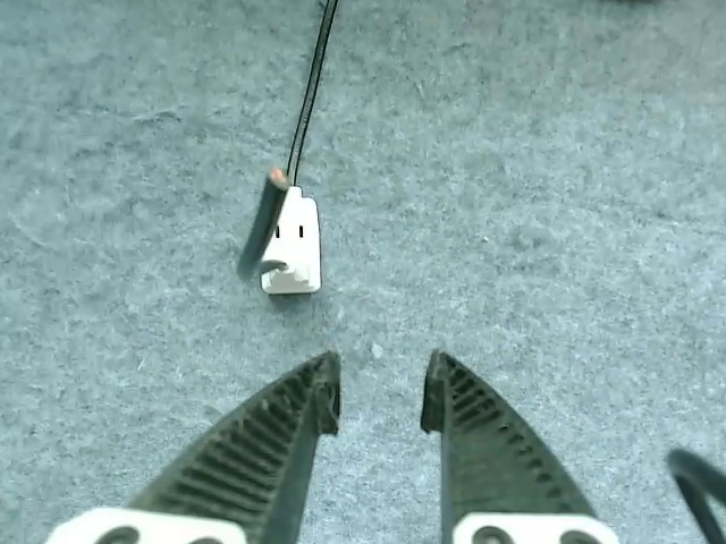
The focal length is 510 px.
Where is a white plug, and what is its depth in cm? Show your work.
Location: (293, 249)
Opposite edges: (291, 187), (291, 294)
Apparent size = 294 - 187 = 107 px
True size ~ 5.6 cm
Distance from the camera = focal length * true size / apparent size = 510 * 5.6 / 107 = 26.7 cm
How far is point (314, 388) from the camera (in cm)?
11.2
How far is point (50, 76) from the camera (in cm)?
28.0
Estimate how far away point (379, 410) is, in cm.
27.4
